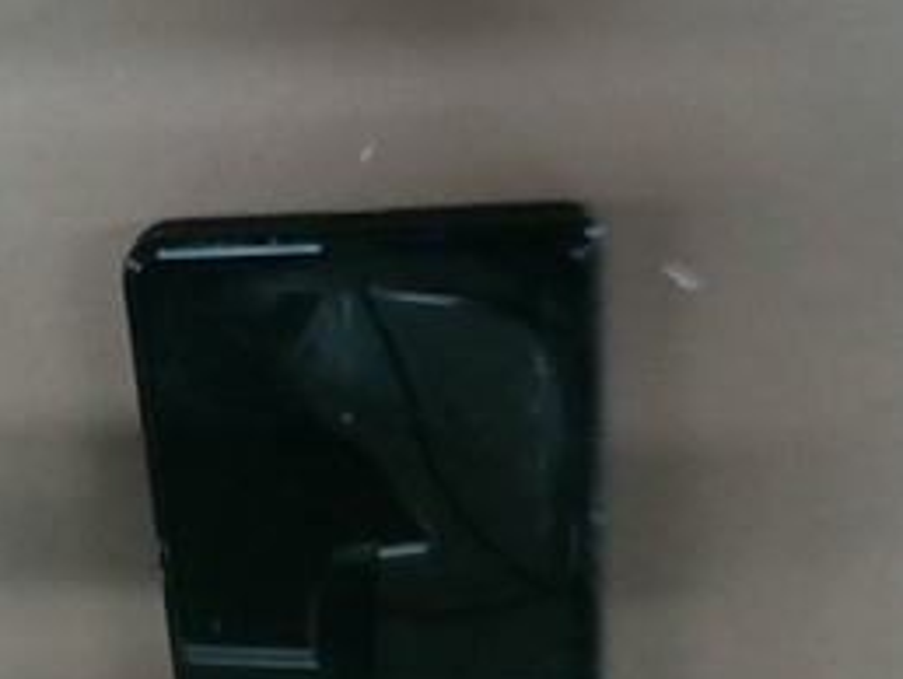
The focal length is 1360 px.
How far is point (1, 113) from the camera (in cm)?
20.5
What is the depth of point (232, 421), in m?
0.204
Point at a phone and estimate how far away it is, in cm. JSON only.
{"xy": [369, 386], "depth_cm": 20.2}
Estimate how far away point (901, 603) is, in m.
0.231
